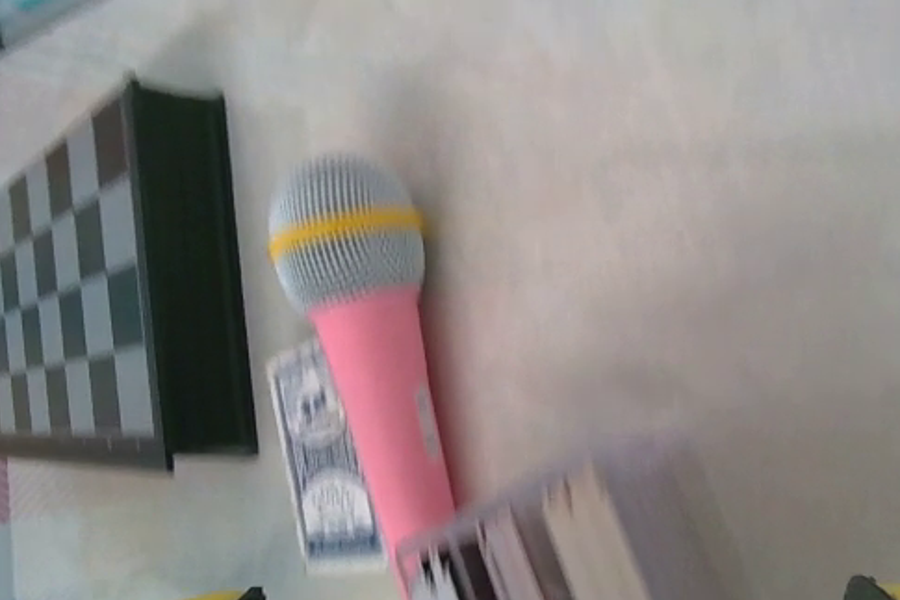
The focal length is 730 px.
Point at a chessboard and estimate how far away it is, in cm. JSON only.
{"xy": [101, 264], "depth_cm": 36.3}
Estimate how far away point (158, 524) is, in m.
0.442
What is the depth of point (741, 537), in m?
0.188
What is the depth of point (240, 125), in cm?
34.1
